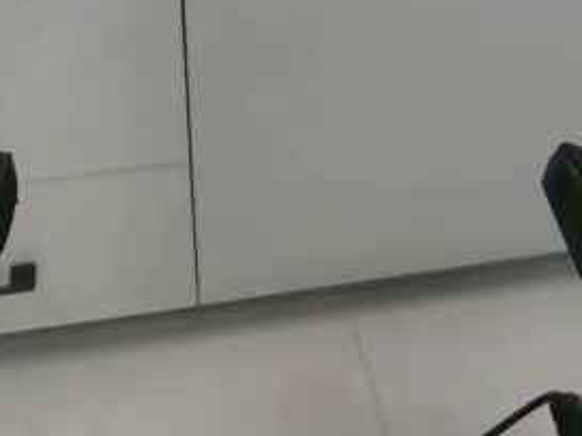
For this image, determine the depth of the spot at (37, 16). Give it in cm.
39.6 centimeters
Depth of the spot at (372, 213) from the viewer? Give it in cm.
61.7 centimeters
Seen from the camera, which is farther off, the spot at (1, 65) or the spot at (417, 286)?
the spot at (417, 286)
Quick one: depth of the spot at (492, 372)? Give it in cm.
78.6 centimeters
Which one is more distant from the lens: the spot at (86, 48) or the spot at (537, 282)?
the spot at (537, 282)
